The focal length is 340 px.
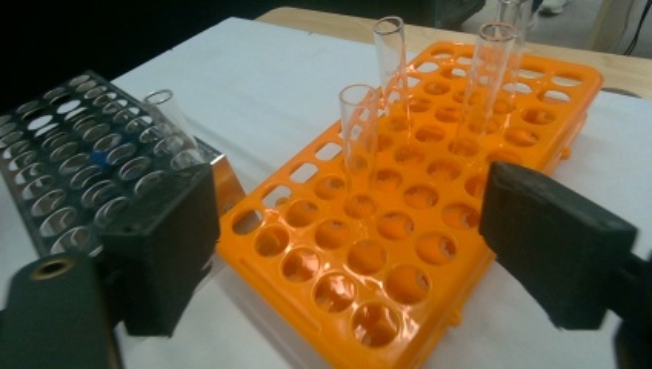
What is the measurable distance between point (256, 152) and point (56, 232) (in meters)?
0.16

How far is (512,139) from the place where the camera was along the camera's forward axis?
191 millimetres

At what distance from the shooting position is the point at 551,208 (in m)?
0.07

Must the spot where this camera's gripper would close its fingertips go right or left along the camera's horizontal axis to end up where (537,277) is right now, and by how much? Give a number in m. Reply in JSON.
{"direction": "right", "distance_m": 0.041}

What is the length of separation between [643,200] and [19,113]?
46.9 centimetres

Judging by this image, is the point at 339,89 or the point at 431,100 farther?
the point at 339,89

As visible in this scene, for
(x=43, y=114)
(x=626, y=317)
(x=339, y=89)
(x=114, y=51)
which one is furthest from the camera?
(x=114, y=51)

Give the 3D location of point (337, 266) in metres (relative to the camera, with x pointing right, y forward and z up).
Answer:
(0.006, 0.156, -0.038)

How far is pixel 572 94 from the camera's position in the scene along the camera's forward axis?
0.671 ft

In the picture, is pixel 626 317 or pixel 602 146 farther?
pixel 602 146

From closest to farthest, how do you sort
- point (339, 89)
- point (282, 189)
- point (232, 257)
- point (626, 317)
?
point (626, 317) → point (232, 257) → point (282, 189) → point (339, 89)

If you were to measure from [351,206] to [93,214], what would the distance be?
137 mm

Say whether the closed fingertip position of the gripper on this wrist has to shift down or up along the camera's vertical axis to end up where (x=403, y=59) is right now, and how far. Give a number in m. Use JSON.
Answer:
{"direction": "up", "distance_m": 0.073}

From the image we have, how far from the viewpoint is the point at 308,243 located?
0.548 feet

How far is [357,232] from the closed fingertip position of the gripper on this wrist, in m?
0.06

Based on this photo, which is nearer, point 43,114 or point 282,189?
point 282,189

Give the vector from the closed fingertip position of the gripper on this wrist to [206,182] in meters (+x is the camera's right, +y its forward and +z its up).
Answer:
(-0.041, -0.022, 0.007)

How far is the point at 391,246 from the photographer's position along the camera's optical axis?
0.16 metres

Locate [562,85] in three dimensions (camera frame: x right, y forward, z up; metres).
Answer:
(0.152, 0.214, 0.064)

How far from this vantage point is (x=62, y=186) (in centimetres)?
19.8

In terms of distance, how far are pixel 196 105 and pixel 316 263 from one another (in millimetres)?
297

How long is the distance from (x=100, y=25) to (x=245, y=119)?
46.9 cm

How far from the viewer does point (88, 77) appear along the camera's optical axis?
30.9cm

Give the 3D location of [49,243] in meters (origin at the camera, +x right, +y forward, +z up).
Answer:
(-0.140, 0.168, -0.030)

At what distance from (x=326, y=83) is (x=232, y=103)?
0.11m

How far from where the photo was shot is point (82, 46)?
23.32 inches

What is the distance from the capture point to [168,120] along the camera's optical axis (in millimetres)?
175
